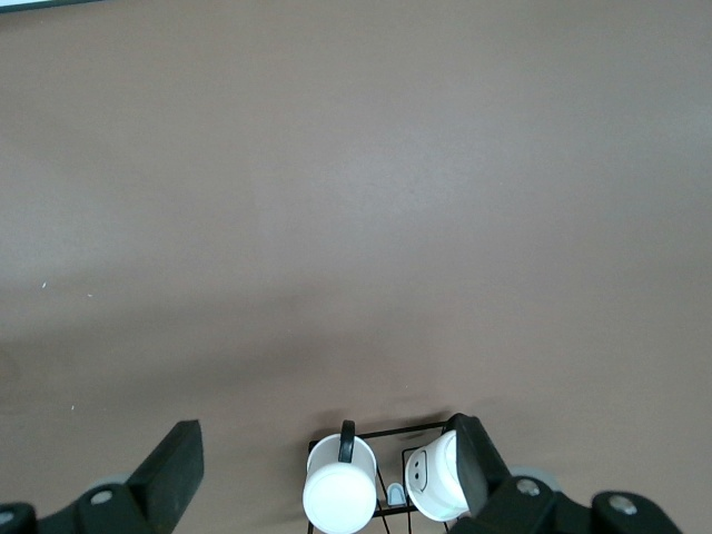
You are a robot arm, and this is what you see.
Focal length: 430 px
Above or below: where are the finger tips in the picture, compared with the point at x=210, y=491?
above
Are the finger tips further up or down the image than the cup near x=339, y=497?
up
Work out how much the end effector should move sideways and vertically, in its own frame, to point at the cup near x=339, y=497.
0.008 meters left / 0.236 meters down
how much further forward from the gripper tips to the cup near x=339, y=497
~0.296 meters
